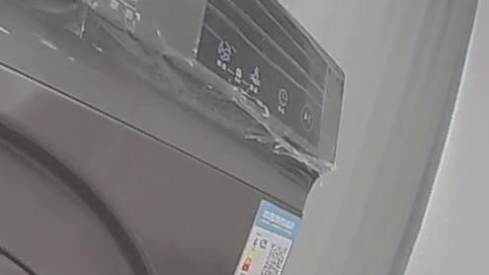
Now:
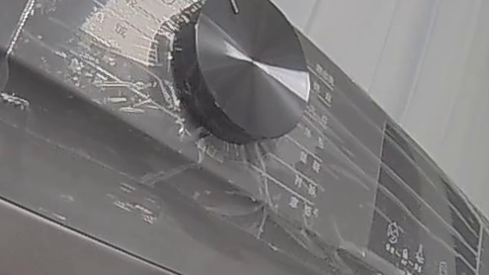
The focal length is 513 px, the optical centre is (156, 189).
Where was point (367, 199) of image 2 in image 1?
[196, 15]
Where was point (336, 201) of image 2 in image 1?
[160, 10]
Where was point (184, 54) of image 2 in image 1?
out of view
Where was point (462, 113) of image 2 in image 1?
[348, 0]
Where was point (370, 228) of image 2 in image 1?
[199, 41]
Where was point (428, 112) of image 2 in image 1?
out of view
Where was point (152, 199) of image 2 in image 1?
out of view
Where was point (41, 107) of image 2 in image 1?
out of view
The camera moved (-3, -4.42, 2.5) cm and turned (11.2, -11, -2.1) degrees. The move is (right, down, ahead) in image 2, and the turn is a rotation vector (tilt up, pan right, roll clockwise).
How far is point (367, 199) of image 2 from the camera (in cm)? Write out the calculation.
Match in image 1: (196, 15)
Lens distortion: too large to triangulate
Depth ≈ 24.8 cm
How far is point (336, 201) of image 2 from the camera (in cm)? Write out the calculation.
Match in image 1: (160, 10)
Lens distortion: too large to triangulate
Depth ≈ 23.1 cm
